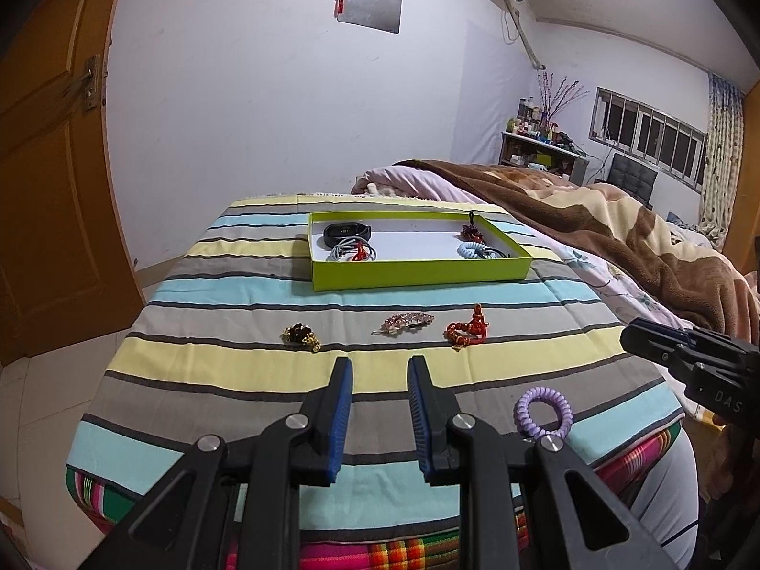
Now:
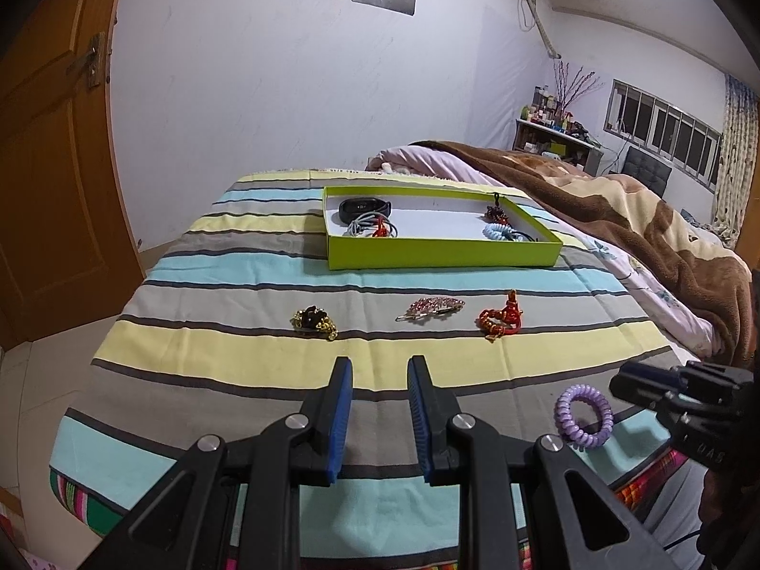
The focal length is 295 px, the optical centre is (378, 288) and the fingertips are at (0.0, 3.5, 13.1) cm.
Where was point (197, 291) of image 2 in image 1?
[198, 310]
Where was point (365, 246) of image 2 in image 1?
[346, 269]
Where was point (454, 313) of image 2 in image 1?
[424, 326]
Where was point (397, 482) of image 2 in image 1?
[369, 468]
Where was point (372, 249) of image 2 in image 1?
[352, 271]
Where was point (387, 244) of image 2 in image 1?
[366, 266]
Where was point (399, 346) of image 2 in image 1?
[374, 356]
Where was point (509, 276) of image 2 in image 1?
[479, 291]
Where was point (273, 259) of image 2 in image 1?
[264, 282]
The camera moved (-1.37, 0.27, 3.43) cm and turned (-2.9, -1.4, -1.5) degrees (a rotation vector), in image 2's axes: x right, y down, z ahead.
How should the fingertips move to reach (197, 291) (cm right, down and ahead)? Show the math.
In image 1: (198, 310)
Lens distortion: too large to triangulate
Depth ~ 22.6 cm
Right of the camera ~ -16.0 cm
Down from the camera ~ 0.2 cm
From the fingertips = (right, down, depth) - fingertips = (-16.0, 0.2, 22.6) - (0.0, 3.5, 13.1) = (-16.0, -3.3, 9.5) cm
Between the fingers? no
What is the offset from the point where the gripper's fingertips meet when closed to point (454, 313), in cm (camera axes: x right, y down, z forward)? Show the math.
In image 1: (424, 326)
Lens distortion: small
With the camera's turn undone = (424, 326) rotated by (2.9, 1.4, 1.5) degrees = (430, 312)
Disparity in x = 430 - 454 = -24 px
Pixels from centre = 430 - 378 = 52 px
Depth = (focal length * move right - pixels from centre * move ahead) / disparity = (295 * (-1.37) - 52 * 3.43) / (-24) = (-404.15 - 178.36) / (-24) = -582.51 / (-24) = 24.3 cm
Right of the camera ~ 6.4 cm
Down from the camera ~ 2.1 cm
From the fingertips = (right, down, depth) - fingertips = (6.4, 2.1, 24.3) - (0.0, 3.5, 13.1) = (6.4, -1.4, 11.2) cm
Between the fingers? no
